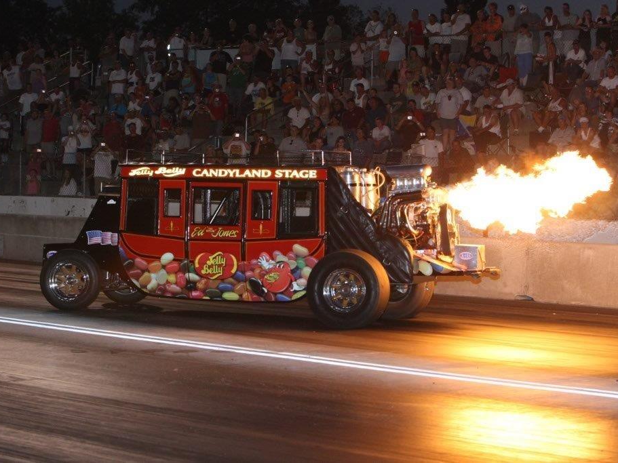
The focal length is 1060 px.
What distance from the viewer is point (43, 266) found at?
14.9m

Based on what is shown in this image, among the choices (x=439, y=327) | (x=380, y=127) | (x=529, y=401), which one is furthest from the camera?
(x=380, y=127)

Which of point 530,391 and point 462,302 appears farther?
point 462,302

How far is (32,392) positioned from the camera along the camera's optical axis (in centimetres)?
918

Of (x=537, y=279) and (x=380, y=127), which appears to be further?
(x=380, y=127)

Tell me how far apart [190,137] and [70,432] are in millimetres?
19407

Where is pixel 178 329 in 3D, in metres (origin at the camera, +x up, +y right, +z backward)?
(-1.23, -1.63, -13.20)

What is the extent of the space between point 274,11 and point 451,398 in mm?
60802

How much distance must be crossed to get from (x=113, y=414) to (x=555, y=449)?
343cm

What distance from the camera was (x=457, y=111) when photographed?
884 inches

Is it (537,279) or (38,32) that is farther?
(38,32)

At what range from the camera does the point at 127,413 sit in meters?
8.48

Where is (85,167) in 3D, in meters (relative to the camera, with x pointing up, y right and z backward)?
(1.49, -5.17, -24.46)

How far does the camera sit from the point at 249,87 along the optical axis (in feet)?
89.8

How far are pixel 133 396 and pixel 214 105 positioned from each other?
18021 millimetres

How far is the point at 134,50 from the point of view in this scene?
104 feet

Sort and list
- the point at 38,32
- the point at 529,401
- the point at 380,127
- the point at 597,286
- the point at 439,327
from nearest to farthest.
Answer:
the point at 529,401 → the point at 439,327 → the point at 597,286 → the point at 380,127 → the point at 38,32

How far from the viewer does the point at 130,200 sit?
14.6 meters

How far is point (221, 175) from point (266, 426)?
6.45m

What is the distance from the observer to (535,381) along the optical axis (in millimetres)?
9924

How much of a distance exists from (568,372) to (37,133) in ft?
72.9

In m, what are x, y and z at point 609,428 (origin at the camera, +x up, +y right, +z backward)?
(-1.52, 2.31, -8.15)

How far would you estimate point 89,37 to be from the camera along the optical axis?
242 ft
